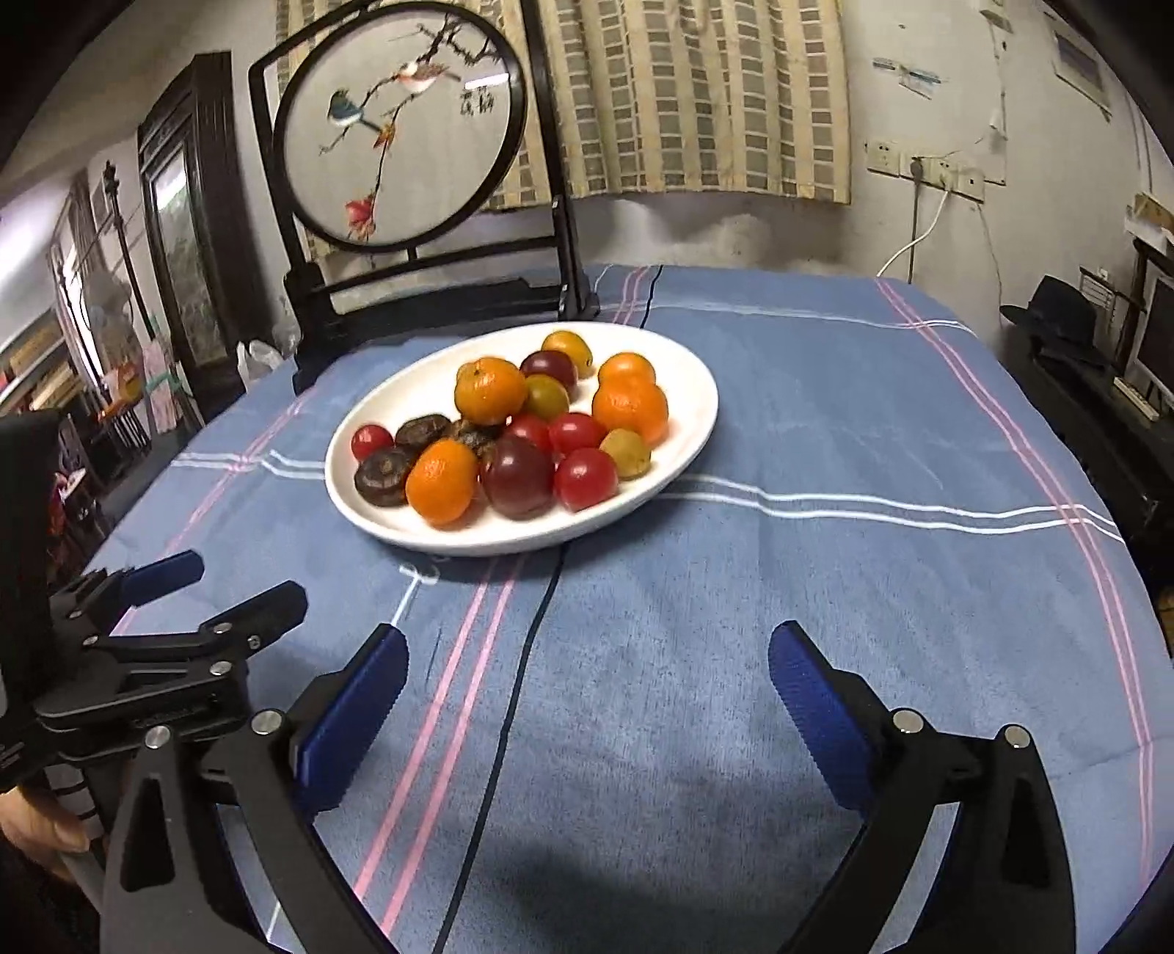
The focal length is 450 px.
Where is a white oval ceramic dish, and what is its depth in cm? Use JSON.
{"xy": [422, 389], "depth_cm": 34.5}
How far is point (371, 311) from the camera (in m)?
0.458
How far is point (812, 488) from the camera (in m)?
0.229
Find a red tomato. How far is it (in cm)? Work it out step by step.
Location: (585, 478)
Endpoints: (554, 487), (615, 467)
Size in pixels = sqrt((615 - 554)**2 + (487 - 467)**2) = 64 px
Physical size ~ 3.1 cm
Depth = focal length * physical size / size in pixels = 450 * 3.1 / 64 = 21.8 cm
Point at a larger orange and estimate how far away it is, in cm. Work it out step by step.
Location: (629, 402)
Endpoints: (595, 394), (668, 419)
Size in pixels = sqrt((668 - 595)**2 + (419 - 394)**2) = 77 px
Physical size ~ 4.4 cm
Depth = focal length * physical size / size in pixels = 450 * 4.4 / 77 = 25.7 cm
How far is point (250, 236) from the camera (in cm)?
105.5
